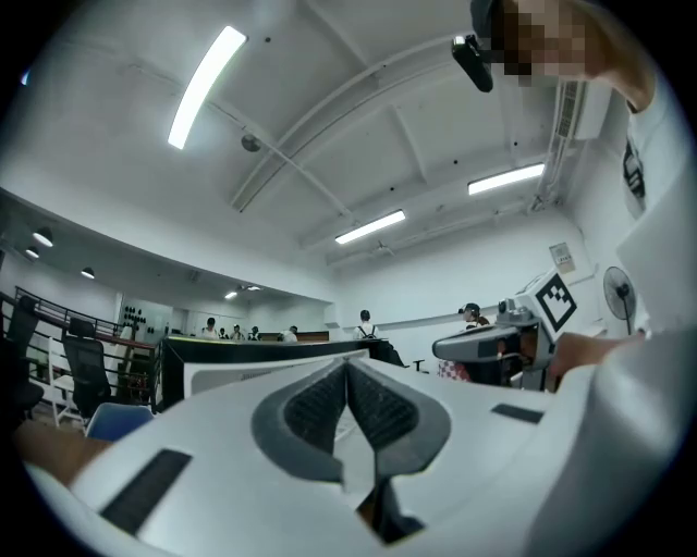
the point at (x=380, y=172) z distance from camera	2.1 meters
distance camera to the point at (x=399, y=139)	1.7 meters
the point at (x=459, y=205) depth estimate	2.5 meters
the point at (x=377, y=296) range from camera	3.6 meters
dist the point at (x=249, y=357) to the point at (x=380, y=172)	2.6 meters
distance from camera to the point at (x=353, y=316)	3.8 meters
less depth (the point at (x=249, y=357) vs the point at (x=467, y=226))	the point at (x=249, y=357)
